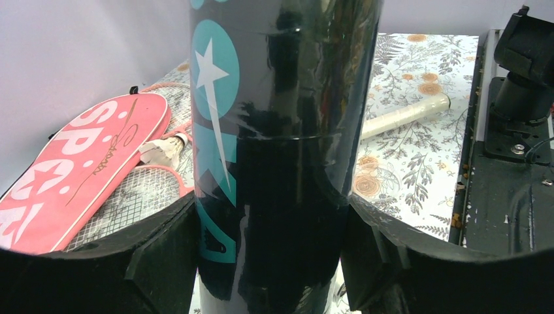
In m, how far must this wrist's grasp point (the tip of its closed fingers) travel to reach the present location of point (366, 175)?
0.279

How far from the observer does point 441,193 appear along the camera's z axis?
0.356m

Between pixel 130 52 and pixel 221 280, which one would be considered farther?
pixel 130 52

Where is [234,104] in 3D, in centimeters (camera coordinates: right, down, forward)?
(-1.2, -1.6, 8.0)

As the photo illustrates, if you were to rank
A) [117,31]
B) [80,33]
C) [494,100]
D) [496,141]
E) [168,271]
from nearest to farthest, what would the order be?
[168,271]
[496,141]
[494,100]
[80,33]
[117,31]

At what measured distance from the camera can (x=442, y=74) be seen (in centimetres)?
53.7

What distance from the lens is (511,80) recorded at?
37.9 cm

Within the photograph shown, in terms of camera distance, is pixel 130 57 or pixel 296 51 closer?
pixel 296 51

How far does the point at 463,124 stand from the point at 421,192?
0.158 m

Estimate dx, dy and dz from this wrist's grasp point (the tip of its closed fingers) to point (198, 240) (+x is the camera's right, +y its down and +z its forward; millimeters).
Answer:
(-31, 15, -32)

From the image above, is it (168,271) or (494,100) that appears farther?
(494,100)

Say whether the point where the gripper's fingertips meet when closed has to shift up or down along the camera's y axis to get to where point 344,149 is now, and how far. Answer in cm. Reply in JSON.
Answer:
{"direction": "up", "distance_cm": 2.2}

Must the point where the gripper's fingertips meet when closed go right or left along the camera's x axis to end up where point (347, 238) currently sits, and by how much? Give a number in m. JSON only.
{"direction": "right", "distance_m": 0.031}

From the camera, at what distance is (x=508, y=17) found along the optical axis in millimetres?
595

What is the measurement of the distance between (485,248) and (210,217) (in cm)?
32.5

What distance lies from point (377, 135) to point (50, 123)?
647mm

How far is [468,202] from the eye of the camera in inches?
13.38

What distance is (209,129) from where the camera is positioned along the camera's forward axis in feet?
0.285

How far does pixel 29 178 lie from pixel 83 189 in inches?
5.75

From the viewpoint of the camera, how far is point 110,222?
41.1 cm

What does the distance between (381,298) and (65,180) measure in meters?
0.532

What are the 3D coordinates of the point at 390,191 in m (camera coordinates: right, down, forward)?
(0.149, 0.041, 0.372)

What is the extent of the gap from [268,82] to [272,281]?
2.74 inches

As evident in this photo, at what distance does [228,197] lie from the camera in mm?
92

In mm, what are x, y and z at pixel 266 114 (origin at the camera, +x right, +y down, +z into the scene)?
(-3, -13, 79)

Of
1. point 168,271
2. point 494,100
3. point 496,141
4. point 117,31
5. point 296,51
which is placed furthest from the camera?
point 117,31

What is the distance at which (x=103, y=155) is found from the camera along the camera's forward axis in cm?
49.1
